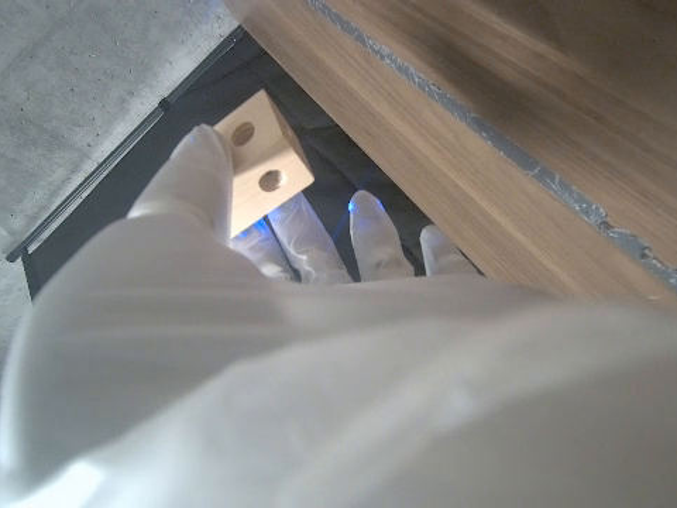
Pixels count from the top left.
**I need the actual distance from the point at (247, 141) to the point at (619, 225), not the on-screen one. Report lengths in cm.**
About 20 cm.

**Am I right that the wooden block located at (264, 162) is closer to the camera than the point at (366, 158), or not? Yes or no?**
Yes.

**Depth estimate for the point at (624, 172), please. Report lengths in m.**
About 0.16 m.

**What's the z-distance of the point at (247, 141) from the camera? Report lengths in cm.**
About 12 cm.

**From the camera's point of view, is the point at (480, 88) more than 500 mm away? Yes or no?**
No.

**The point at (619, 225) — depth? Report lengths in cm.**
About 18 cm.

